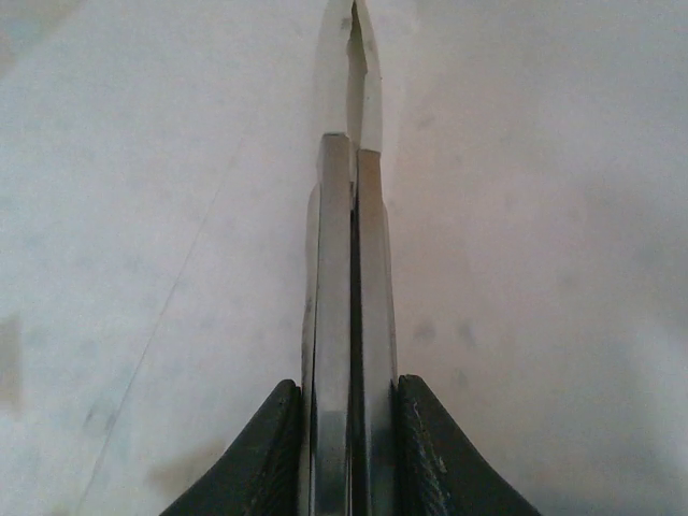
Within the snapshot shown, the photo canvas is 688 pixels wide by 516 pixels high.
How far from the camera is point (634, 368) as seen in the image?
133mm

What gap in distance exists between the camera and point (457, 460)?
0.060 meters

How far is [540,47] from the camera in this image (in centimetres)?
16.1

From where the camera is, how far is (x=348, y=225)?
10.2 centimetres

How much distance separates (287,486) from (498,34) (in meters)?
0.186

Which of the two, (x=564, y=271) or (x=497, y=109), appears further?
(x=497, y=109)

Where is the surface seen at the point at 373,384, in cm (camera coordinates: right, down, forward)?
(0.6, 2.6, 8.5)

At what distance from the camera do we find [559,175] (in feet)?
0.508

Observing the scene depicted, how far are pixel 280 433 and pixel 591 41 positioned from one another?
159 mm

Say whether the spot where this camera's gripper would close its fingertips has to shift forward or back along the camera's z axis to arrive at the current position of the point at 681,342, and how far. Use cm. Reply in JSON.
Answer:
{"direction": "forward", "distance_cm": 2.6}

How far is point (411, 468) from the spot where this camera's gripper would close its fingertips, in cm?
2.4

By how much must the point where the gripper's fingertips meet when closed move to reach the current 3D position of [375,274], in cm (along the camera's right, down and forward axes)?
(0.6, -2.8, 0.3)

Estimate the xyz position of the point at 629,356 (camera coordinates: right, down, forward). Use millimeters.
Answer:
(92, 32, 134)

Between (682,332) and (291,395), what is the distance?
116 millimetres

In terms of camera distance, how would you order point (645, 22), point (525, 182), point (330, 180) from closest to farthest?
point (330, 180) < point (645, 22) < point (525, 182)

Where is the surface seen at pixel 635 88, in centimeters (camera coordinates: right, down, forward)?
(9.2, -5.3, 13.1)

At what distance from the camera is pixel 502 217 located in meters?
0.178

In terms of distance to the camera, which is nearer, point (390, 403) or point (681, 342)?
point (390, 403)

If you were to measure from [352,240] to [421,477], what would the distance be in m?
0.055

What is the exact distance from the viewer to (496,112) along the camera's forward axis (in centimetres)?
18.0

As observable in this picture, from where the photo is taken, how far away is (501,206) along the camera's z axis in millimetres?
178

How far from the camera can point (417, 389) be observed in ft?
0.273

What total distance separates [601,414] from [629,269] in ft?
0.166

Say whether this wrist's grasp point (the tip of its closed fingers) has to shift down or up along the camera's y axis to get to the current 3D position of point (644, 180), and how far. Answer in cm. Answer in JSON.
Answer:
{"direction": "up", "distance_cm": 5.6}

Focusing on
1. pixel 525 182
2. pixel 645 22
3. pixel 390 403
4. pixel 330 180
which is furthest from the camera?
pixel 525 182

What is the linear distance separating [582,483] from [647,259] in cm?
8.2

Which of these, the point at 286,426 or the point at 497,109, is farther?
the point at 497,109
